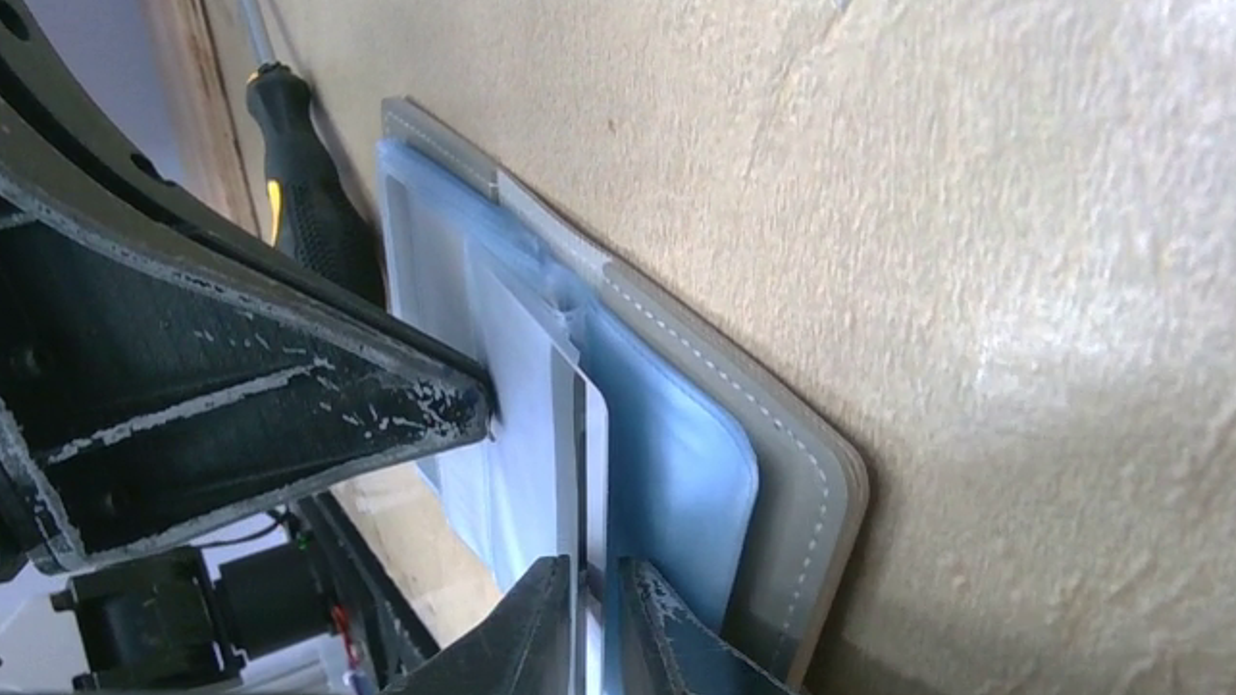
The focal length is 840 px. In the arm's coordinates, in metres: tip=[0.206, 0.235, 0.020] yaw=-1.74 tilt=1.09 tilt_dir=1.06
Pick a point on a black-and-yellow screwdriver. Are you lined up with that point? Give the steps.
Black-and-yellow screwdriver: at (324, 235)
Going straight down, the gripper lands at: (602, 579)
Error right in the picture ≈ -0.145 m
Error up in the picture ≈ 0.028 m
Picture right, in the arm's axes = (cos(yaw), sin(yaw)) = (cos(-1.74), sin(-1.74)) = (-0.168, -0.986)
Picture up, in the arm's axes = (-sin(yaw), cos(yaw)) = (0.986, -0.168)
Move = error right × picture right + error up × picture up = -0.145 × (-0.168, -0.986) + 0.028 × (0.986, -0.168) = (0.052, 0.138) m
Target = tip + move = (0.206, 0.235) + (0.052, 0.138) = (0.258, 0.373) m
Length of the move = √(0.052² + 0.138²) = 0.147 m
Lined up (within 0.02 m)? 0.147 ≥ 0.02, so no
